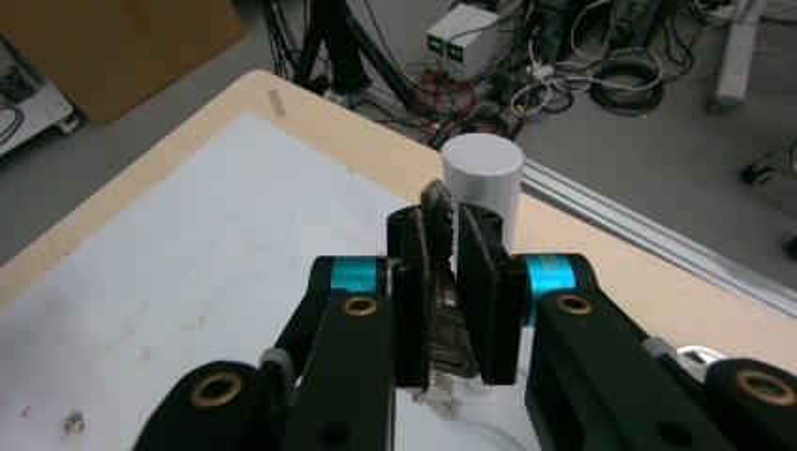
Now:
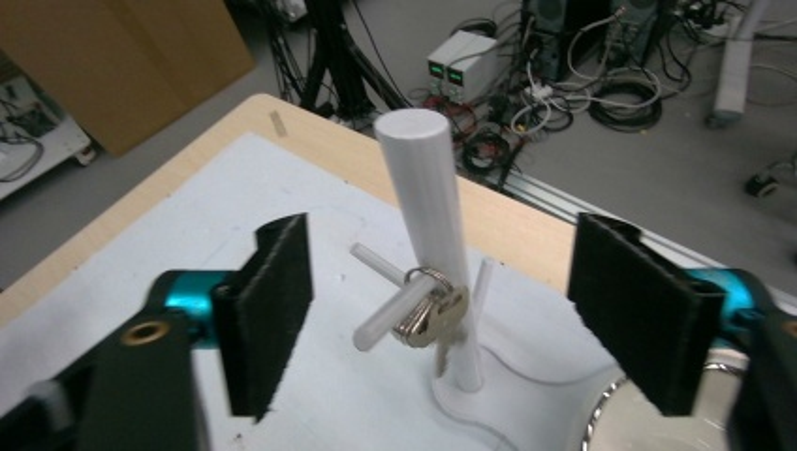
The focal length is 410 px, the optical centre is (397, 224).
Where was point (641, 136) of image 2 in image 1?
[641, 120]
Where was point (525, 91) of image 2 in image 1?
[526, 69]
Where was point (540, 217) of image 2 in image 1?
[550, 211]
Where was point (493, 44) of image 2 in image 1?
[495, 19]
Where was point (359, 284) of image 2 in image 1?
hidden
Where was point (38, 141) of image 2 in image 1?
[17, 108]
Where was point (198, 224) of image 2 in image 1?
[195, 210]
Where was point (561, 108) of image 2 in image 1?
[561, 88]
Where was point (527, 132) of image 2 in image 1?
[526, 112]
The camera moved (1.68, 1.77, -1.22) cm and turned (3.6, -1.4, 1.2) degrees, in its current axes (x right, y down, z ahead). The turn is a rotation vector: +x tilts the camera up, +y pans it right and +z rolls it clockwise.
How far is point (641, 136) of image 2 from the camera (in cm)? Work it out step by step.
In image 1: (641, 120)
Lens distortion: small
Without the rotation = (641, 120) rotated by (-3.6, 1.4, -1.2) degrees = (649, 141)
Parallax in x = 649 - 641 = 8 px, too small to triangulate
Depth by eye: about 128.1 cm
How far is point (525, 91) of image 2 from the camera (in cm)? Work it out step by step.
In image 1: (526, 69)
Lens distortion: small
Without the rotation = (526, 69) rotated by (-3.6, 1.4, -1.2) degrees = (531, 94)
Parallax in x = 531 - 525 = 6 px, too small to triangulate
Depth by eye: about 146.3 cm
